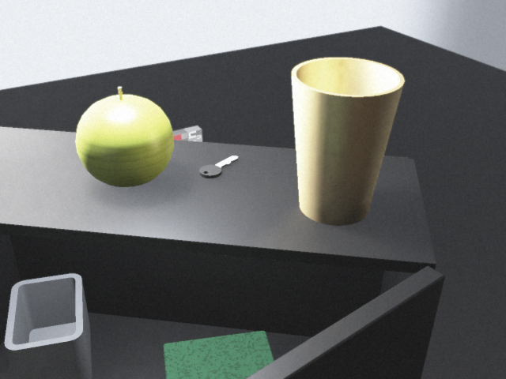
Is the cup at (341,134) nearer the camera than the bin at (49,320), or is it the reverse? Answer in a sentence.
The cup is in front.
depth of the key at (216,168)
Tell me briefly.
Around 498 mm.
Say the depth of point (68,121). Tell me briefly.
4254 mm, roughly.
Along the viewing direction, how far away is point (90,349)? Tell me briefly.
625 mm, roughly.
What is the distance between the cup at (341,134) and the bin at (49,320), measured point to point? Tell me briefly.
approx 431 mm
What's the depth to point (291,125)? Tell me briefly.
Maybe 4252 mm.
